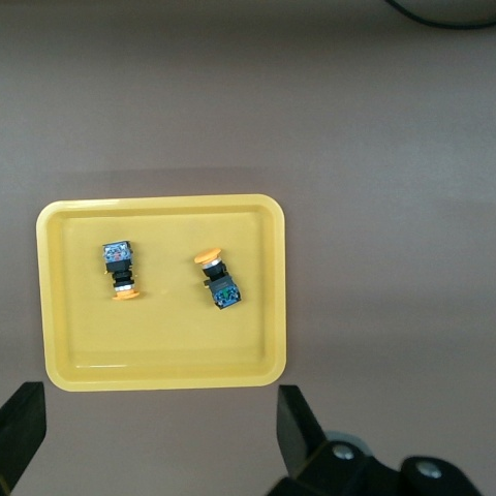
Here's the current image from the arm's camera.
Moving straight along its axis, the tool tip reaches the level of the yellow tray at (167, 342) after 40.1 cm.
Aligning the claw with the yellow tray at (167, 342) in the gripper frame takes 2.0 cm to the left and 12.1 cm down.
